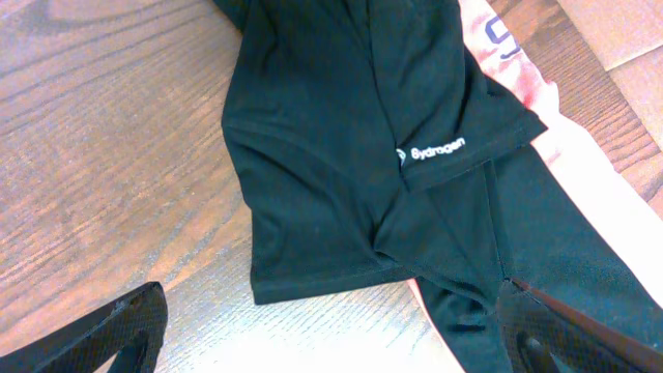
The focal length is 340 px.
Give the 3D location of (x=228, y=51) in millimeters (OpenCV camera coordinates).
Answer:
(-95, -127, 318)

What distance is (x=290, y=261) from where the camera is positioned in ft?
0.973

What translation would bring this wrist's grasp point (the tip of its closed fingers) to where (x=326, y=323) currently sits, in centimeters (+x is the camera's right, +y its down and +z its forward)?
(-0.1, 9.0, 20.7)

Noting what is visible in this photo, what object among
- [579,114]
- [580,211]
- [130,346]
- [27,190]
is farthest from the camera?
[579,114]

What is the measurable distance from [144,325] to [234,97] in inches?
9.86

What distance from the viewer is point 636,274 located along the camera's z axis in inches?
12.96

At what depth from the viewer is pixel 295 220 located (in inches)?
11.83

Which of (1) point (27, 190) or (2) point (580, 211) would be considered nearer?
(1) point (27, 190)

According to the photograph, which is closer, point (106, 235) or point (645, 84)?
point (106, 235)

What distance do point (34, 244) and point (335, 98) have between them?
0.288 m

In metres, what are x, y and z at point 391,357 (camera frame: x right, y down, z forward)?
(0.057, 0.157, 0.305)

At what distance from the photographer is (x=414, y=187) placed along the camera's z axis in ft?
0.989

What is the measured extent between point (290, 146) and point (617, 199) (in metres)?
0.331

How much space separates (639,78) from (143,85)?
0.489 m

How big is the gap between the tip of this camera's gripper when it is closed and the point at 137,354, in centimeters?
5.1

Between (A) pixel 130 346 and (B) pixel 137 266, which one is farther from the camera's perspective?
(B) pixel 137 266

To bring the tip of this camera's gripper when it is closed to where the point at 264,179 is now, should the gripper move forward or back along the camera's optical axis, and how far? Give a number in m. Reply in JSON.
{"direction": "forward", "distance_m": 0.208}

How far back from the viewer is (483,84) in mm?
313

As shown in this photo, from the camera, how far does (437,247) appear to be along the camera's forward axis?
0.981 ft

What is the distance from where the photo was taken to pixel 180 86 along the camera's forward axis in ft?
1.017

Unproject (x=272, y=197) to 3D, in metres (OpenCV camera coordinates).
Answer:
(-0.050, 0.011, 0.301)

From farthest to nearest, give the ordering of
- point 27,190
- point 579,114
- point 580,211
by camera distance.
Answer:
point 579,114 > point 580,211 > point 27,190

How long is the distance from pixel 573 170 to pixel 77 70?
0.481 meters

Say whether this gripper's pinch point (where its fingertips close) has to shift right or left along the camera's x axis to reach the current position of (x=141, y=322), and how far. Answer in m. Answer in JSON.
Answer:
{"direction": "left", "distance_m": 0.049}

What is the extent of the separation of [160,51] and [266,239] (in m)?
0.202

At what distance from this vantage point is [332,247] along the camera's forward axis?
30.1cm

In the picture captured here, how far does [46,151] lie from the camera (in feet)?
0.957
